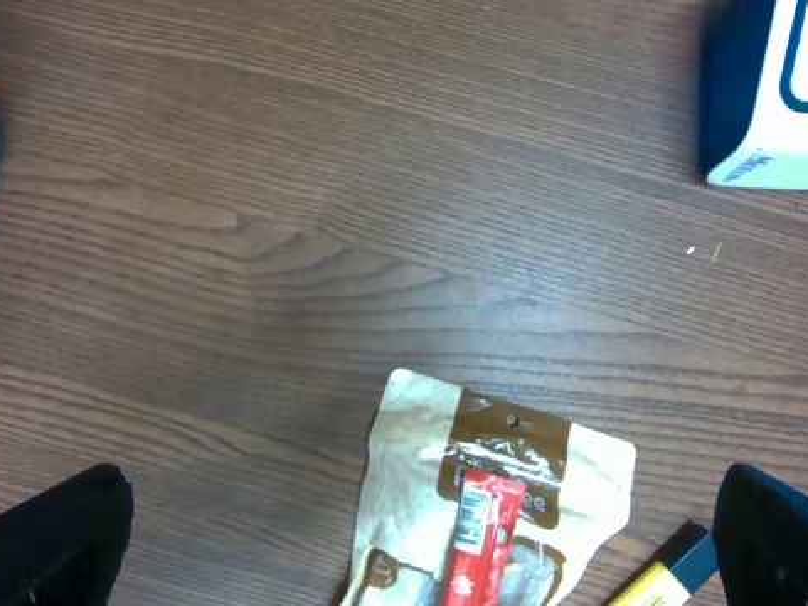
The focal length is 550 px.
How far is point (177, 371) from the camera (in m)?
0.33
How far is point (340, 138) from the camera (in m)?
0.34
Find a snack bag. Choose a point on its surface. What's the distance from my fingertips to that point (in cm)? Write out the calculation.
Where the fingertips would meet: at (410, 498), depth ~ 9.5 cm
Snack bag: at (451, 435), depth ~ 31.6 cm
Ahead = object depth - fingertip depth = 31.6 - 9.5 = 22.1 cm
Right of the fingertips ~ 2.2 cm
Down from the fingertips ~ 4.2 cm
Straight-line distance = sqrt(ahead**2 + right**2 + down**2) = sqrt(22.1**2 + 2.2**2 + 4.2**2) = 22.6 cm
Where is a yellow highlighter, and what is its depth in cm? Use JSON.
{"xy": [675, 574], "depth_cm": 31.3}
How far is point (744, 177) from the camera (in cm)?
32.2
